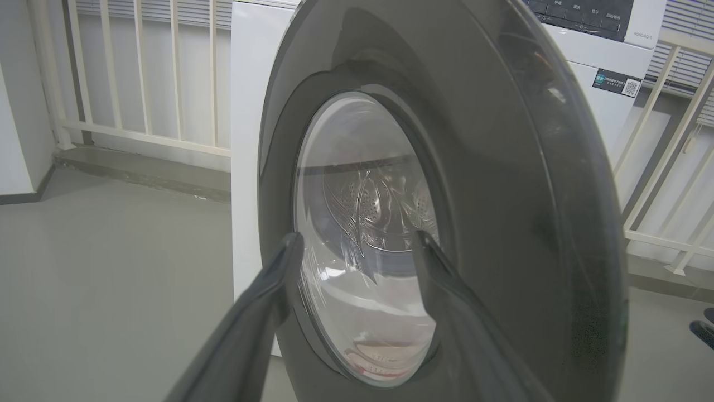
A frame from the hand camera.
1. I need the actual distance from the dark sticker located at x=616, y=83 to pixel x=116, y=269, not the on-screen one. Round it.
1.17 meters.
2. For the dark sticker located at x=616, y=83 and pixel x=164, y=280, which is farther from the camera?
Pixel x=164, y=280.
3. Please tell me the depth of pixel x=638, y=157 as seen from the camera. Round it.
1.17 meters.
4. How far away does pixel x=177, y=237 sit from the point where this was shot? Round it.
0.92 meters.
